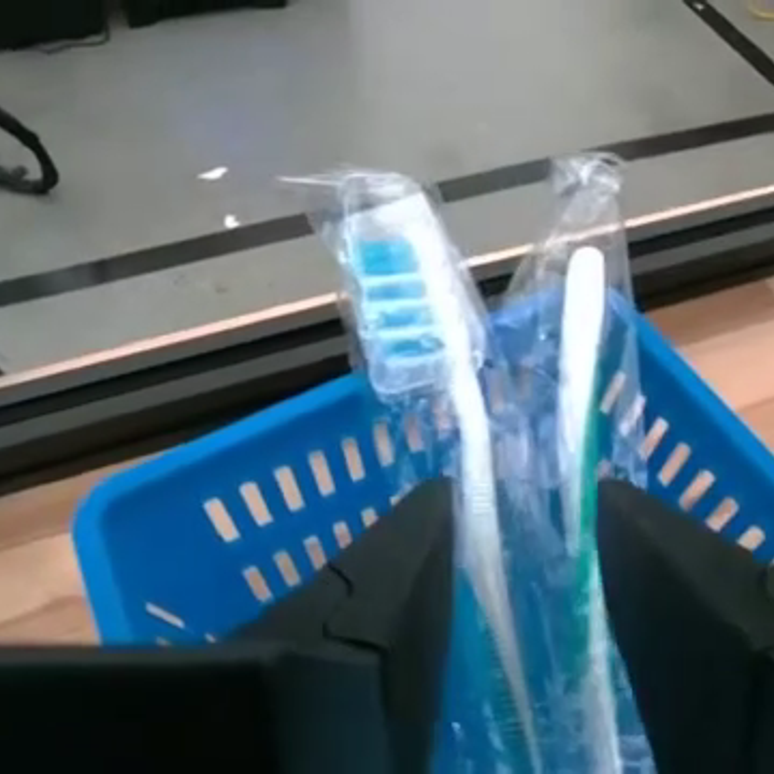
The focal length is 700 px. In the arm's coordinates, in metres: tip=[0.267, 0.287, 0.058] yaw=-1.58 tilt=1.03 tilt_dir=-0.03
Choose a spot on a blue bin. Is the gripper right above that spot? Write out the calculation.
Blue bin: pixel (209, 527)
Where the gripper would land: (527, 529)
Offset right in the picture: about -0.057 m
Offset up in the picture: about 0.008 m
Picture right, in the arm's axes = (cos(yaw), sin(yaw)) = (cos(-1.58), sin(-1.58)) = (-0.009, -1.000)
Picture up, in the arm's axes = (-sin(yaw), cos(yaw)) = (1.000, -0.009)
Move = offset right * picture right + offset up * picture up = -0.057 * (-0.009, -1.000) + 0.008 * (1.000, -0.009) = (0.009, 0.057) m
New position = tip + move = (0.267, 0.287) + (0.009, 0.057) = (0.276, 0.344) m
Length of the move = sqrt(0.009^2 + 0.057^2) = 0.058 m
Lined up (within 0.02 m)? 0.058 >= 0.02, so no
